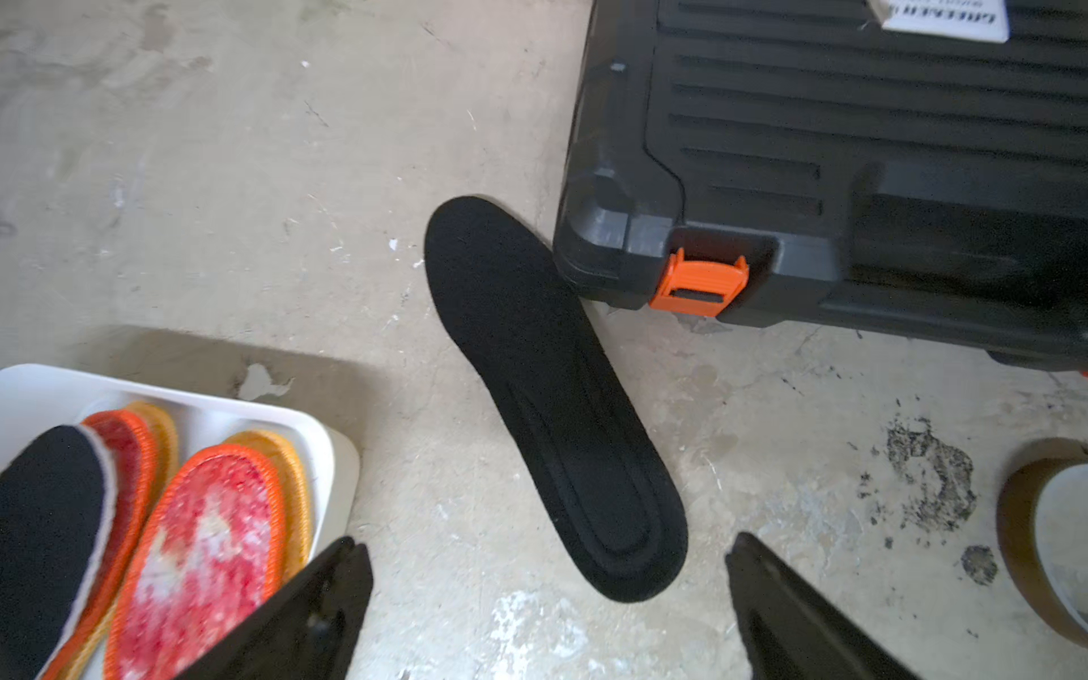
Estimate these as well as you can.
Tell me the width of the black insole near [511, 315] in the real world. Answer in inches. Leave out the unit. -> 2.7
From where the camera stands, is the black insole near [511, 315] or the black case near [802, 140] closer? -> black case
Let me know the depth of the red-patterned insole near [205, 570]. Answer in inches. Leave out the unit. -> 7.1
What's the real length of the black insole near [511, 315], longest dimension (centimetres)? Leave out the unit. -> 24.0
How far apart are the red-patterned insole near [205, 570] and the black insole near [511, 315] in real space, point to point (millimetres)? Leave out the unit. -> 190
